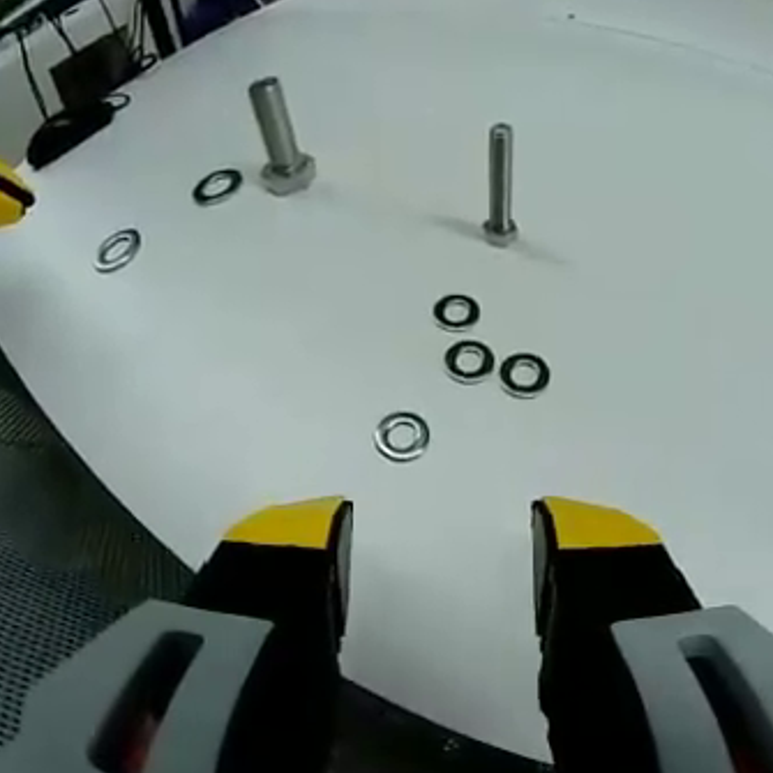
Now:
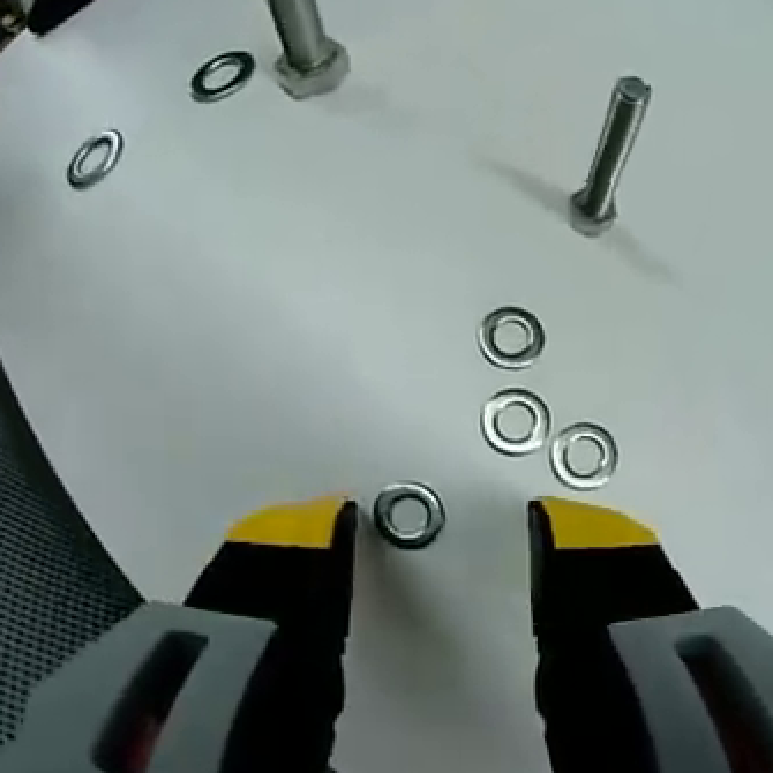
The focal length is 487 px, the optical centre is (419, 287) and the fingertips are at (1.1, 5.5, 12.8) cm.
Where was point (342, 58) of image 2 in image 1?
[310, 166]
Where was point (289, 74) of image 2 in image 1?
[272, 178]
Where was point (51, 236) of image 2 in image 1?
[84, 309]
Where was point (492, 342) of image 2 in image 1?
[443, 318]
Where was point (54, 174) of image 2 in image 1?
[80, 264]
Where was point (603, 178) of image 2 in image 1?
[499, 200]
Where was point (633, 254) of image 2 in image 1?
[536, 254]
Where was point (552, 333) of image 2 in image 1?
[484, 307]
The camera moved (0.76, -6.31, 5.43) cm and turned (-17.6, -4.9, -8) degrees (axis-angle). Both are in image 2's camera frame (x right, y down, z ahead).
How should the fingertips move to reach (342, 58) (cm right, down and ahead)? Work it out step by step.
In image 1: (310, 166)
Lens distortion: too large to triangulate
Estimated depth ≈ 19.6 cm
Right of the camera ≈ -3.4 cm
Down from the camera ≈ -10.1 cm
From the fingertips = (right, down, depth) − fingertips = (-3.4, -10.1, 19.6) − (1.1, 5.5, 12.8) = (-4.5, -15.6, 6.8) cm
Between the fingers? no
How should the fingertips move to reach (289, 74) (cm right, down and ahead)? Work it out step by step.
In image 1: (272, 178)
Lens distortion: too large to triangulate
Estimated depth ≈ 19.3 cm
Right of the camera ≈ -5.7 cm
Down from the camera ≈ -9.3 cm
From the fingertips = (right, down, depth) − fingertips = (-5.7, -9.3, 19.3) − (1.1, 5.5, 12.8) = (-6.8, -14.8, 6.5) cm
Between the fingers? no
